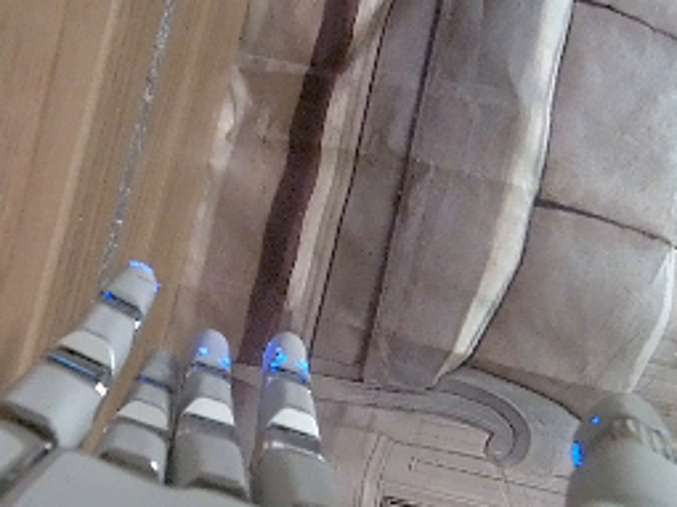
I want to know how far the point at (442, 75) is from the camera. Approx. 60.4 cm
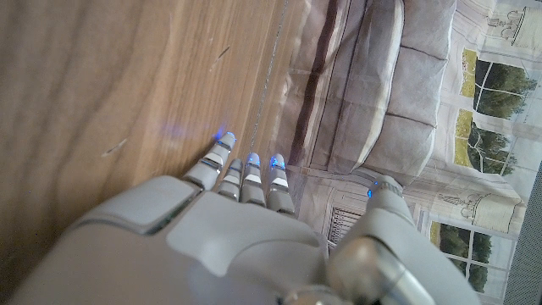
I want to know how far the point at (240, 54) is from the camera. Approx. 19.9 cm
